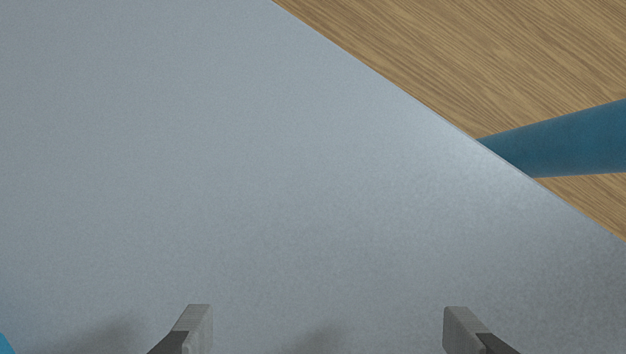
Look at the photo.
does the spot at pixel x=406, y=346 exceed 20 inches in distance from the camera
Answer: no
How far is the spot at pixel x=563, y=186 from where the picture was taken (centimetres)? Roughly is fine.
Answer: 92 centimetres
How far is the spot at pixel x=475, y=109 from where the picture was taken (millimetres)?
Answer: 906 millimetres
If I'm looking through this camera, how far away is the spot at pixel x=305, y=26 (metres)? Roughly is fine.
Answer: 0.19 metres
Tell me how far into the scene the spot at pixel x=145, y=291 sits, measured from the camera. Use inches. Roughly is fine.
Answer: 7 inches
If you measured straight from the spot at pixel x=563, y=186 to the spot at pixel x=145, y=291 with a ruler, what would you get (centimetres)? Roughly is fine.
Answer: 98 centimetres
